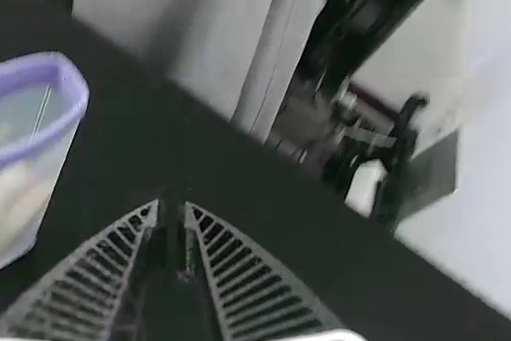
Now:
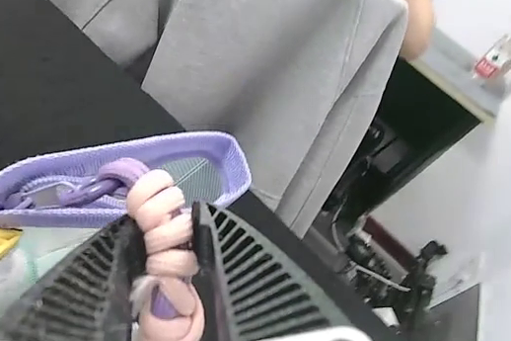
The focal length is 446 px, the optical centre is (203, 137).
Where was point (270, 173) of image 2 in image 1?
[226, 69]
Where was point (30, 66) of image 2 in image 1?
out of view
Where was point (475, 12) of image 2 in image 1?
out of view
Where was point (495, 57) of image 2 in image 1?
out of view
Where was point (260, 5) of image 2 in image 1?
out of view
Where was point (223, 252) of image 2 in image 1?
on the gripper
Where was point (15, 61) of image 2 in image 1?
out of view
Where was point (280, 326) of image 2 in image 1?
on the gripper
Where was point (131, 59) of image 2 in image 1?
out of view
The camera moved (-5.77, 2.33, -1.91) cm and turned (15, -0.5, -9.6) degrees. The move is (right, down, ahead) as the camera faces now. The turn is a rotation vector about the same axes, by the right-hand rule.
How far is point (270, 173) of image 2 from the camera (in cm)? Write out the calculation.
Match in image 1: (226, 69)
Lens distortion: small
Corrected for the turn = (226, 69) rotated by (-15, 0.5, 9.6) degrees = (231, 191)
Disparity in x = 231 - 270 = -39 px
Pixels from centre = 231 - 203 = 28 px
Depth = (focal length * move right - pixels from centre * move ahead) / disparity = (446 * (-5.77) - 28 * (-1.91)) / (-39) = (-2573.42 - (-53.48)) / (-39) = -2519.94 / (-39) = 64.6 cm
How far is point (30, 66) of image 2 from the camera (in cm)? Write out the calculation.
Match in image 1: out of view, so can't triangulate
Estimated depth ~ 49.7 cm
